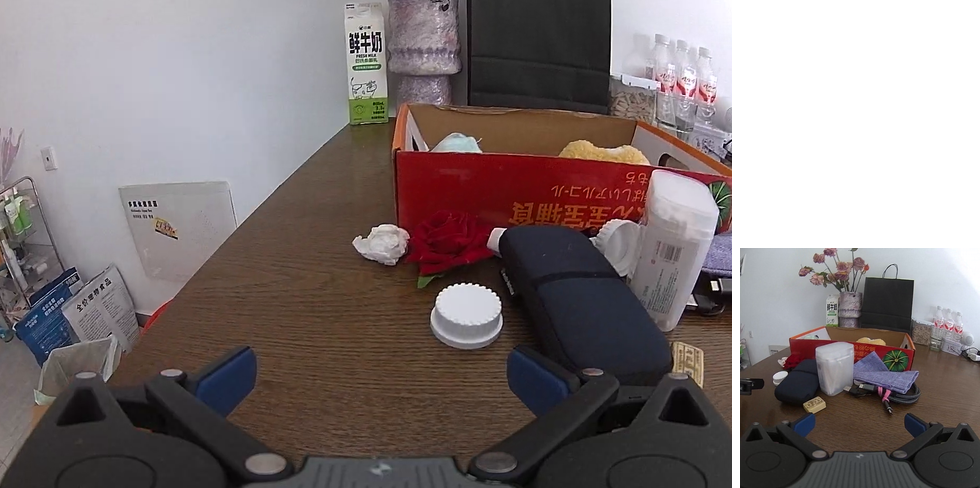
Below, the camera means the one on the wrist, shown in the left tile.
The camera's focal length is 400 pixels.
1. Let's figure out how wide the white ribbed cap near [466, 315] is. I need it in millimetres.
The real-world width of the white ribbed cap near [466, 315] is close to 39 mm.
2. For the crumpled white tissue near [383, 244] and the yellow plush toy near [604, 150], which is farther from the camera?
Between the crumpled white tissue near [383, 244] and the yellow plush toy near [604, 150], the object deeper in the scene is the yellow plush toy.
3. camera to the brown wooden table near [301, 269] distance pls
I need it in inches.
The brown wooden table near [301, 269] has a depth from the camera of 11.0 in.
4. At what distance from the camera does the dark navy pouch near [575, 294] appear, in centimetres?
Relative to the camera, the dark navy pouch near [575, 294] sits at a depth of 18.7 cm.
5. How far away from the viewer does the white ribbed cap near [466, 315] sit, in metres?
The distance from the camera to the white ribbed cap near [466, 315] is 0.202 m.
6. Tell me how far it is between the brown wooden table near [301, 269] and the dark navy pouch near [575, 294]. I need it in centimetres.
The actual distance between the brown wooden table near [301, 269] and the dark navy pouch near [575, 294] is close to 18.4 cm.
